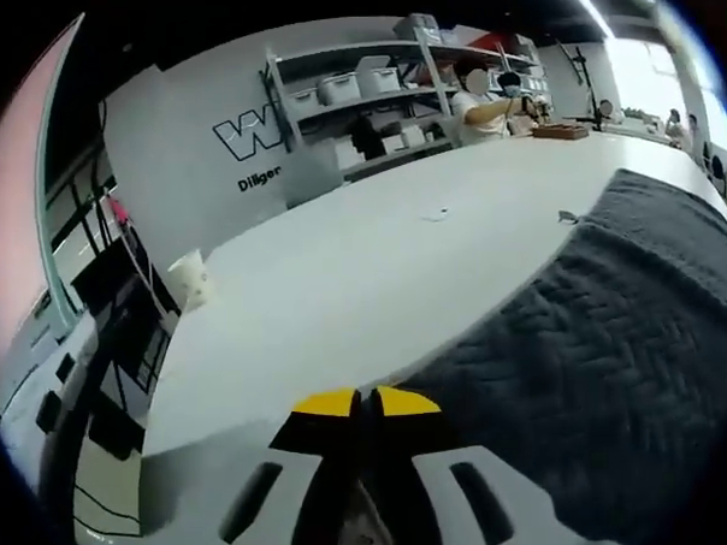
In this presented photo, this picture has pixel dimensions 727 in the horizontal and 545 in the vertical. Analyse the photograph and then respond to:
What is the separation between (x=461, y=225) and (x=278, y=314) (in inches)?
10.21

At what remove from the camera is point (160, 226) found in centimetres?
193.3

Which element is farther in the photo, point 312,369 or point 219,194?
point 219,194

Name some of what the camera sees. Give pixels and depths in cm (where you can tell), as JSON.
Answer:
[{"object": "dark grey towel", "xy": [587, 361]}, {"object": "white tabletop", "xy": [335, 289], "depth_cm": 28.5}]

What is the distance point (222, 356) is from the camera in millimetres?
237

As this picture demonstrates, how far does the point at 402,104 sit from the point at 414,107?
0.165m

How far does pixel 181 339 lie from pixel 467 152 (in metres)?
1.091

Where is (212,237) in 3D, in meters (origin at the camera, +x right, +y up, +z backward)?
(-1.511, 0.355, -2.215)

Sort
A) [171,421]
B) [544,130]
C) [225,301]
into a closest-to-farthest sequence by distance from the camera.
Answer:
[171,421]
[225,301]
[544,130]

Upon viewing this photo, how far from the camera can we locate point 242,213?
2266 millimetres

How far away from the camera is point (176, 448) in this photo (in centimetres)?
13.5

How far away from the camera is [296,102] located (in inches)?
67.26

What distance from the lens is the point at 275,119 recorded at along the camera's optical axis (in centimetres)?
205.9

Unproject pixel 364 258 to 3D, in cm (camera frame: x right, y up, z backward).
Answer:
(0.1, 1.9, -33.0)

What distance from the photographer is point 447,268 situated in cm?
24.9

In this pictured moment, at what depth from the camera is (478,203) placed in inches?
14.69

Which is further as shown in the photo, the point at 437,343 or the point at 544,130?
the point at 544,130

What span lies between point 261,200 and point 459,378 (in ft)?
8.287
